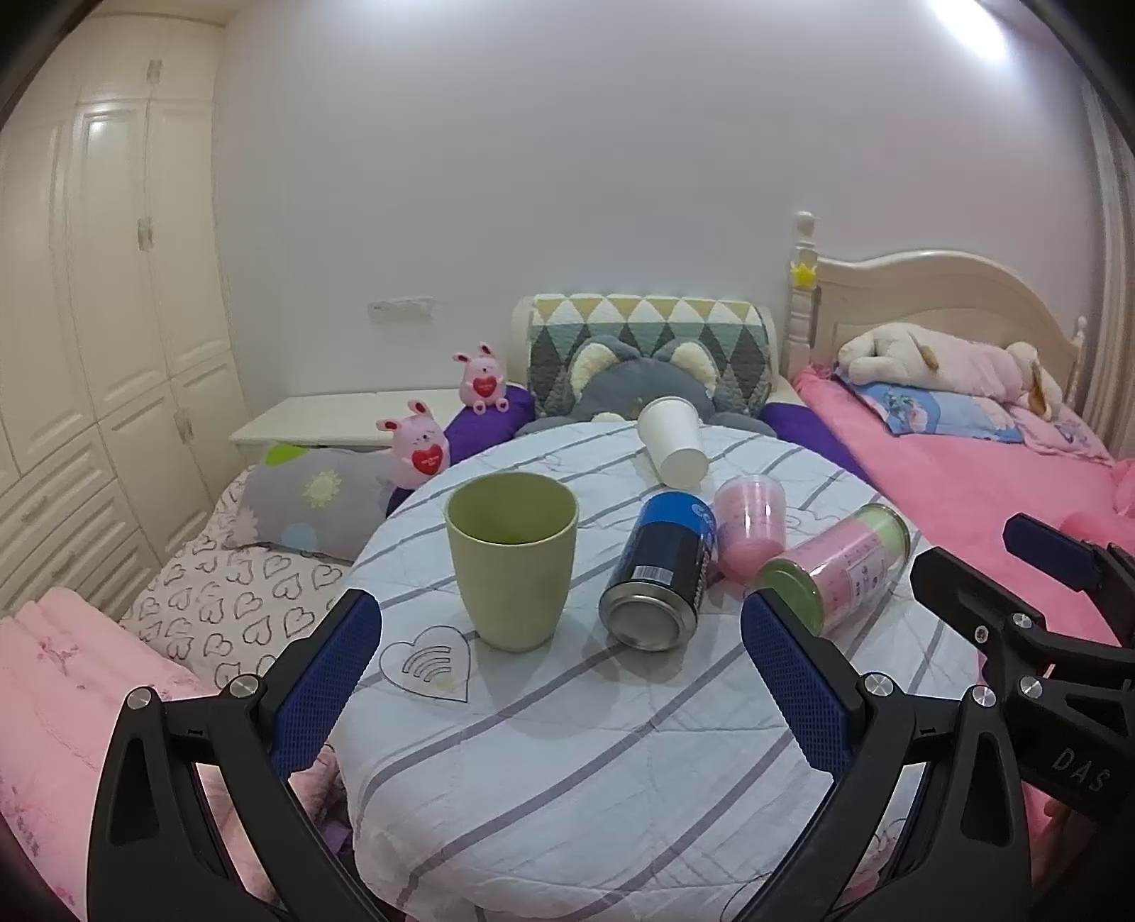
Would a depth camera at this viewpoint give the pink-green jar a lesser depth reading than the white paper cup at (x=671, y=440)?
yes
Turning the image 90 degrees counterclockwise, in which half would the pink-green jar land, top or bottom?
top
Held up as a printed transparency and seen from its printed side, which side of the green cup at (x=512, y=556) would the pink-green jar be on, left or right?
right
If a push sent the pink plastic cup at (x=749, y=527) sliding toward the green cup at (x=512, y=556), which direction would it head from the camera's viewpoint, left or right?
left
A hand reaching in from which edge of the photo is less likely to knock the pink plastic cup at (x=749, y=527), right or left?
left
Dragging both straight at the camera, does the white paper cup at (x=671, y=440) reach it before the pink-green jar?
no
